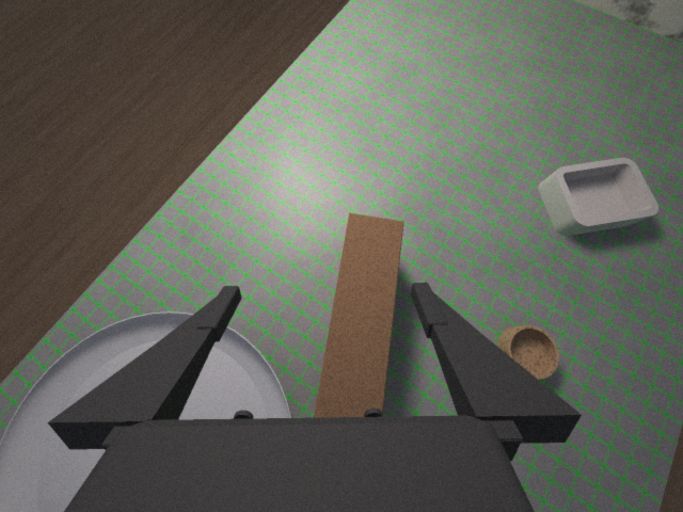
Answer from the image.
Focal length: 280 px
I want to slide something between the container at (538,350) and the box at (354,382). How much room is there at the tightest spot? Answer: 0.117 metres
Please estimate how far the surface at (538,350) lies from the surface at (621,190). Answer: 0.214 metres
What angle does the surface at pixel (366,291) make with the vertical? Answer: 90 degrees
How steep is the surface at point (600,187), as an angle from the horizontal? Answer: 0 degrees
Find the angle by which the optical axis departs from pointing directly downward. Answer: 16 degrees
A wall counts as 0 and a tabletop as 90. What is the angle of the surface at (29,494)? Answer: 73 degrees
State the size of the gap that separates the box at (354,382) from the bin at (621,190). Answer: 0.187 metres
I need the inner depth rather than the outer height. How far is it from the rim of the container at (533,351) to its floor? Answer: 0.015 metres
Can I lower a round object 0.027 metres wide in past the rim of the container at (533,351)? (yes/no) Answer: yes
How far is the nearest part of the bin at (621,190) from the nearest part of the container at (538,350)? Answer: 0.117 metres
